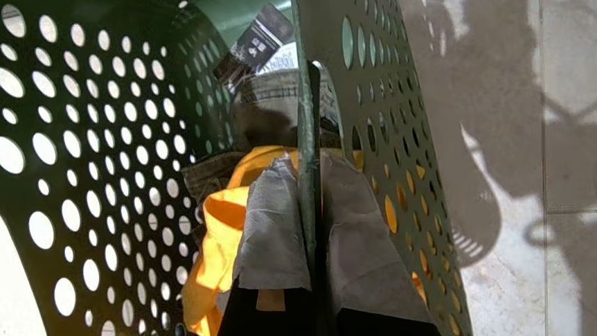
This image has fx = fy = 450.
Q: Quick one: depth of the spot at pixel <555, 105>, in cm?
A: 60.1 cm
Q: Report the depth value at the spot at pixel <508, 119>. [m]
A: 0.618 m
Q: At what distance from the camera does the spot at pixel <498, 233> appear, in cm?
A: 62.7 cm
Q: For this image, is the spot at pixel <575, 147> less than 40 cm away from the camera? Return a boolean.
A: false
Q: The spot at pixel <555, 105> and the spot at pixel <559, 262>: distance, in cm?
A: 20.7 cm
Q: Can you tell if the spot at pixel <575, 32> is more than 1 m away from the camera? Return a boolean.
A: false
